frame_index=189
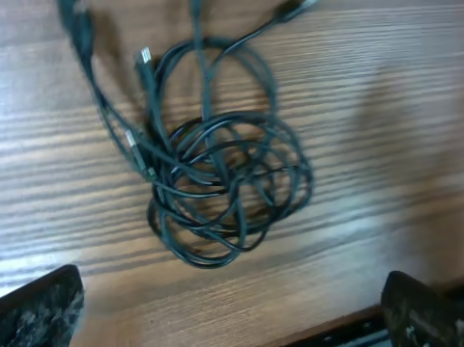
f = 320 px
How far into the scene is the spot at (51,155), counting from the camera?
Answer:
19.7 centimetres.
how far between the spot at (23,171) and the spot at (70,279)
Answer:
13.9 centimetres.
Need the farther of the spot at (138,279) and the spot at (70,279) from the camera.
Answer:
The spot at (138,279).
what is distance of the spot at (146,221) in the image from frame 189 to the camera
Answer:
22.2 centimetres.
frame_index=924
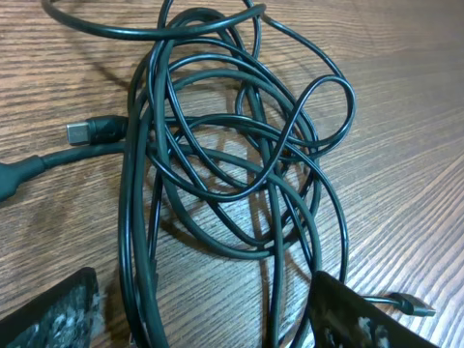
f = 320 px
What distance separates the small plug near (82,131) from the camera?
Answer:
11.7 centimetres.
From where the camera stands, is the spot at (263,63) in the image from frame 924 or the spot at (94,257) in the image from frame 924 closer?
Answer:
The spot at (94,257) in the image from frame 924.
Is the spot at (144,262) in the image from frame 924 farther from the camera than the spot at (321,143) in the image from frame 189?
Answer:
No.
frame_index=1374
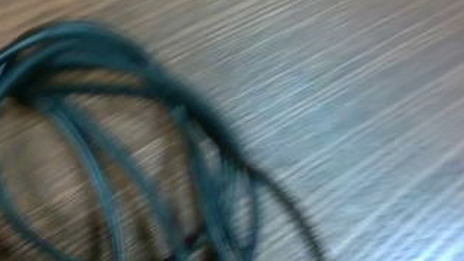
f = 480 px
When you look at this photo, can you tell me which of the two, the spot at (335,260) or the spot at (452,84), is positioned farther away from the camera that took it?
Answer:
The spot at (452,84).
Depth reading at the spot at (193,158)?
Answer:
16.7 centimetres.
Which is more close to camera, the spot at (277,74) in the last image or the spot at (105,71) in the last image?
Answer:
The spot at (105,71) in the last image.
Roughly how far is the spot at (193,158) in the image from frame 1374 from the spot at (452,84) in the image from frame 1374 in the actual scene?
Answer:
13.1 centimetres.
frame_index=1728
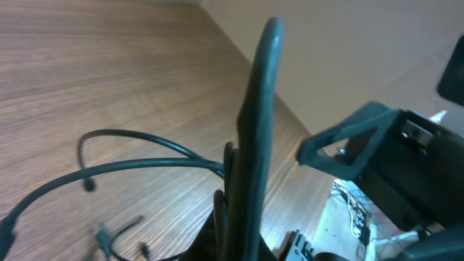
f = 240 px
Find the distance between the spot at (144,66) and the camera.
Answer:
54.9 centimetres.
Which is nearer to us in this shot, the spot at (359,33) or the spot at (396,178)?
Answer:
The spot at (396,178).
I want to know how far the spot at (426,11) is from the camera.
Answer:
58.0 centimetres.
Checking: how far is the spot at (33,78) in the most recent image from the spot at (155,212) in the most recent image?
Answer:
30.2 centimetres.
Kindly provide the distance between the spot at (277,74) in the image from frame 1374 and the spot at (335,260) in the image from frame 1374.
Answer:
7.3 centimetres.
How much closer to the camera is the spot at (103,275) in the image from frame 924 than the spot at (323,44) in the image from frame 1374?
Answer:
9.5 centimetres.
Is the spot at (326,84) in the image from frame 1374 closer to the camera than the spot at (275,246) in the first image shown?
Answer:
Yes.
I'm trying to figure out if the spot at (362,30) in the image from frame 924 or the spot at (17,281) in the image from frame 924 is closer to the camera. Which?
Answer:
The spot at (17,281) in the image from frame 924.
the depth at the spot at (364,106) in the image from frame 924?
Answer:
25.3 centimetres.
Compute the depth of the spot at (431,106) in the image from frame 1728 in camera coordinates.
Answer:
64.5 centimetres.
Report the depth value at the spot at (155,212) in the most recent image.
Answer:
38.6 centimetres.
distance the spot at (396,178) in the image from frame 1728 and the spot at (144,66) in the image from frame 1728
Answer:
53.5 centimetres.
